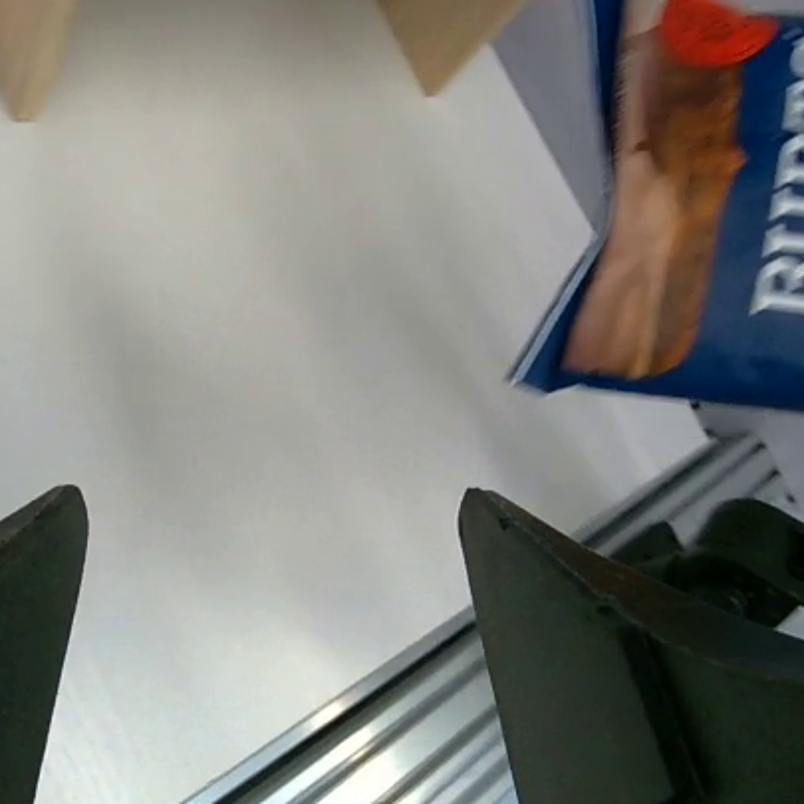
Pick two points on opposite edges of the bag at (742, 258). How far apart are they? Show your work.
True span ≈ 10.8 cm
Opposite edges: (716, 400), (788, 15)
Span in pixels = sqrt((788 - 716)^2 + (400 - 15)^2) = 392 px
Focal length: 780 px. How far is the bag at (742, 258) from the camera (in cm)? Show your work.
Depth = focal length * true span / span in pixels = 780 * 10.8 / 392 = 21.5 cm
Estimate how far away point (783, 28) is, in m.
0.210
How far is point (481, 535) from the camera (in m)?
0.141
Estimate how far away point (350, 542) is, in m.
0.504
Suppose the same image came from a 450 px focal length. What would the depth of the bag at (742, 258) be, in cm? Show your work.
Depth = focal length * true span / span in pixels = 450 * 10.8 / 392 = 12.4 cm
